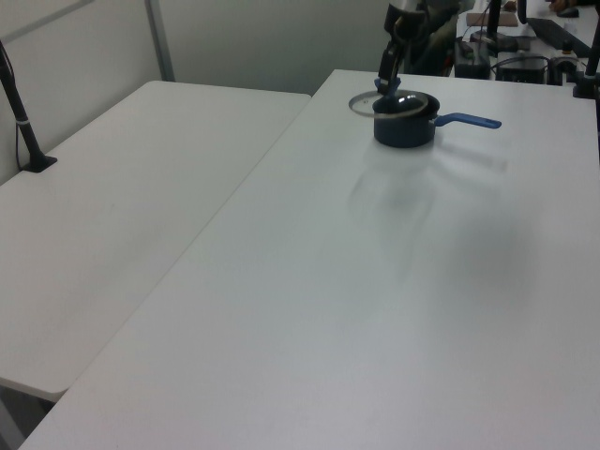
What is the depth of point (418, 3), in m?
1.07
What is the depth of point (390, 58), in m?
1.12
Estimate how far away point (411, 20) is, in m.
1.10
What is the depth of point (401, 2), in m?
1.07
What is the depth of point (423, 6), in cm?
107.3
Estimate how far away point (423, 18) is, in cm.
110.8
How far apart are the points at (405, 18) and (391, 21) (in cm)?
3.0
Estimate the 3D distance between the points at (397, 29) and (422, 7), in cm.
6.3
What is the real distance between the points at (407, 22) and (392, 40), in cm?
4.6
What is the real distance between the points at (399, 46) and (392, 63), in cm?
3.9
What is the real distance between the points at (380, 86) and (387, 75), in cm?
4.1
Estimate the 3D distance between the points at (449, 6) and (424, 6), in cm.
13.0
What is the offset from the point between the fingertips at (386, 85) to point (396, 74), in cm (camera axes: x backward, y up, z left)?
-0.8, 2.7, -2.2
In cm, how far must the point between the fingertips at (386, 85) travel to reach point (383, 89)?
4.6
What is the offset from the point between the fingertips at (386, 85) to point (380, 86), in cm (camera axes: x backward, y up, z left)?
4.1, -1.2, 2.0
